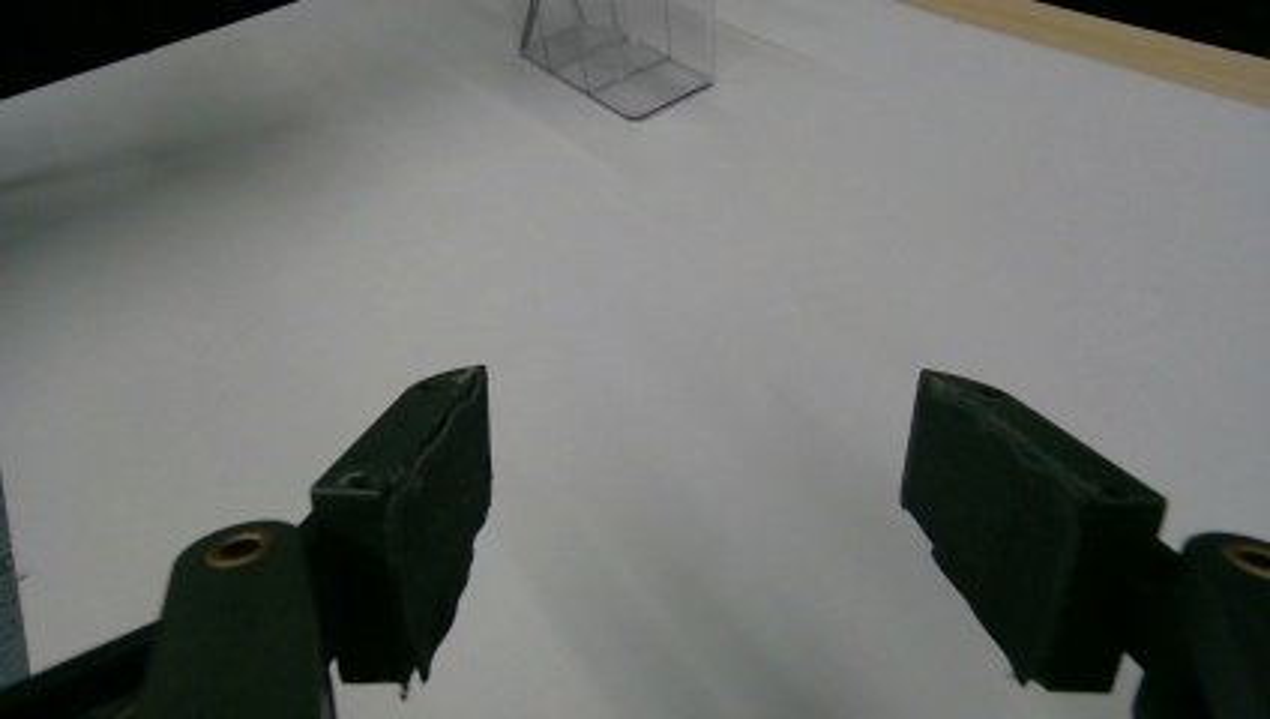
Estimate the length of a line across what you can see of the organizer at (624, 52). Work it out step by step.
Physical span ~ 10.8 cm
Edges: (531, 59), (711, 59)
Span in the image = 711 - 531 = 180 px
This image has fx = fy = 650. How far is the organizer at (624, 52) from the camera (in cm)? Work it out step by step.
Distance from the camera = focal length * physical span / span in the image = 650 * 10.8 / 180 = 39.0 cm
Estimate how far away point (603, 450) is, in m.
0.213
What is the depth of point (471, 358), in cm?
24.6
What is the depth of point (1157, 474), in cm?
18.5
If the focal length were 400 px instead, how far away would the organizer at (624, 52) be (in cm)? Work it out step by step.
Distance from the camera = focal length * physical span / span in the image = 400 * 10.8 / 180 = 24.0 cm
